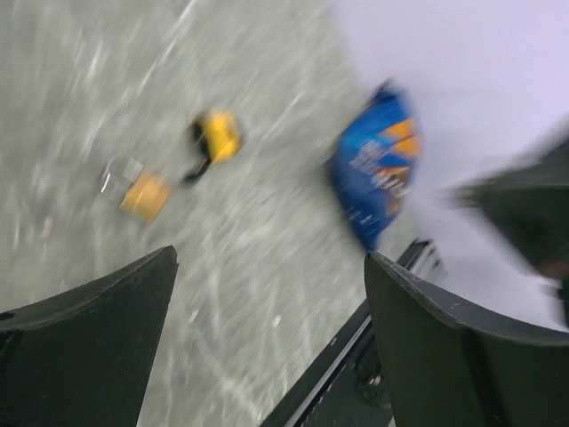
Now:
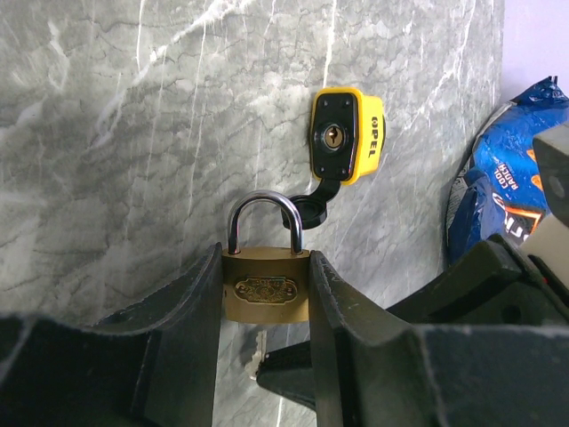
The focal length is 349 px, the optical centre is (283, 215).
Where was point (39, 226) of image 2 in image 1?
[68, 185]
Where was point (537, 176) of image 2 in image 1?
[396, 144]
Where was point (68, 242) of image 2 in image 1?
[80, 192]
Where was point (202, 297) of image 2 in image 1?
on the gripper
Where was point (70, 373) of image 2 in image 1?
on the gripper
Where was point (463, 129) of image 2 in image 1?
[329, 127]
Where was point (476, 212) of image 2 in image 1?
[340, 172]
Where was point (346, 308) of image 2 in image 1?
on the gripper
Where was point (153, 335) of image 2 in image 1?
on the gripper
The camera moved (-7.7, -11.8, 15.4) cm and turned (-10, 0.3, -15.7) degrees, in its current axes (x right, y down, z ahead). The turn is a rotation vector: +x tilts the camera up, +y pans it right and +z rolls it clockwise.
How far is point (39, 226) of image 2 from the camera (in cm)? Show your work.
In image 1: (68, 185)
Lens distortion: small
Without the rotation = (68, 185) rotated by (10, -0.3, 15.7) degrees = (81, 61)
Disparity in y = 61 − 226 = -165 px
Pixels from centre = 61 − 215 = -154 px
Depth = (focal length × move down − pixels from centre × move ahead) / disparity = (349 × (-11.8) − (-154) × 15.4) / (-165) = (-4118.2 − (-2371.6)) / (-165) = -1746.6 / (-165) = 10.6 cm
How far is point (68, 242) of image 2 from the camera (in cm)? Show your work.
In image 1: (80, 192)
Lens distortion: small
Without the rotation = (80, 192) rotated by (10, -0.3, 15.7) degrees = (92, 72)
Disparity in y = 72 − 242 = -170 px
Pixels from centre = 72 − 215 = -143 px
Depth = (focal length × move down − pixels from centre × move ahead) / disparity = (349 × (-11.8) − (-143) × 15.4) / (-170) = (-4118.2 − (-2202.2)) / (-170) = -1916 / (-170) = 11.3 cm
